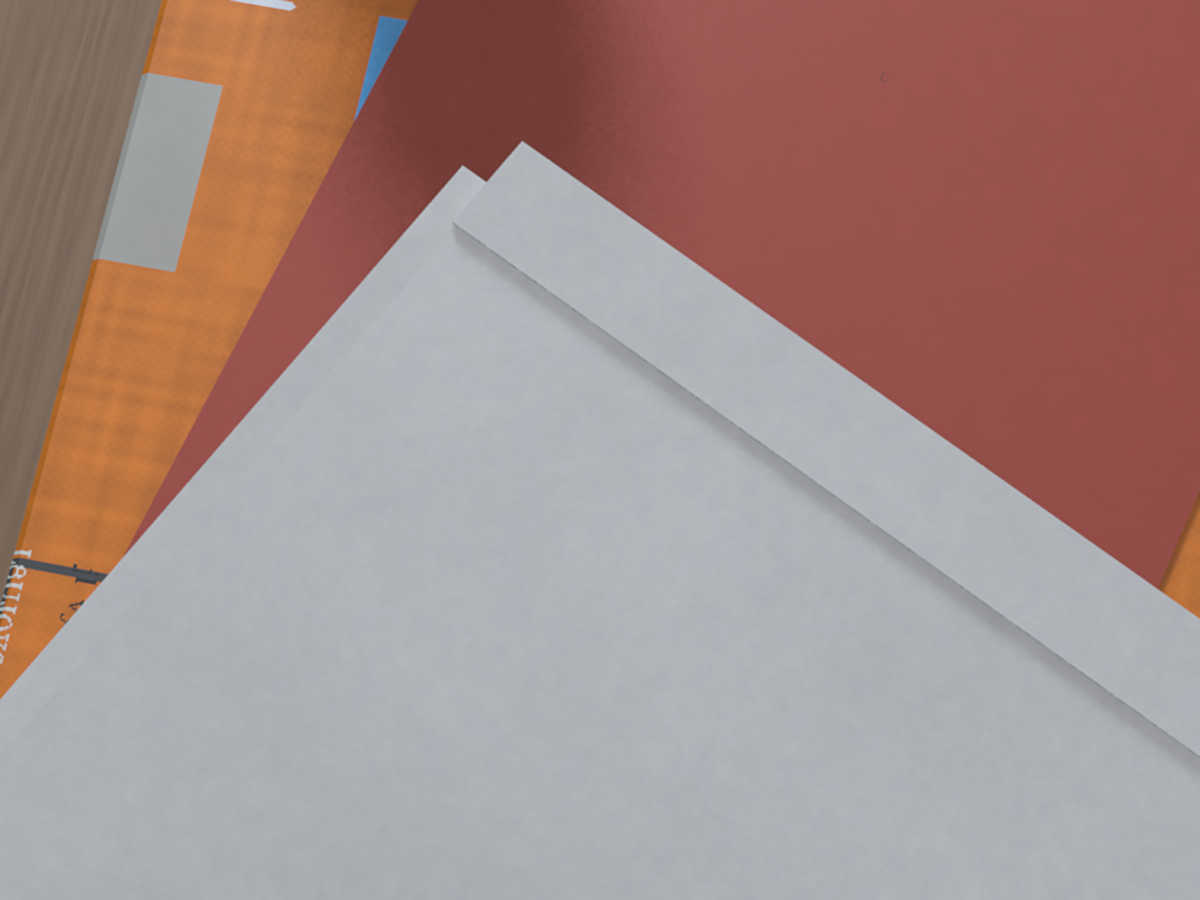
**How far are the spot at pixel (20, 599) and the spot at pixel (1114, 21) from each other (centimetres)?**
31.9 cm

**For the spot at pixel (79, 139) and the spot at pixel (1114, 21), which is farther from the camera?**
the spot at pixel (79, 139)

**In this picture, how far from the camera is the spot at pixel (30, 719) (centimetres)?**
38.4 cm

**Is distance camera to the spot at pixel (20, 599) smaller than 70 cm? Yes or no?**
no

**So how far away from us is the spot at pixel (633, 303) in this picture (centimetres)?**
39.9 cm

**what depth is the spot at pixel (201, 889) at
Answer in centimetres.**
37.7 cm

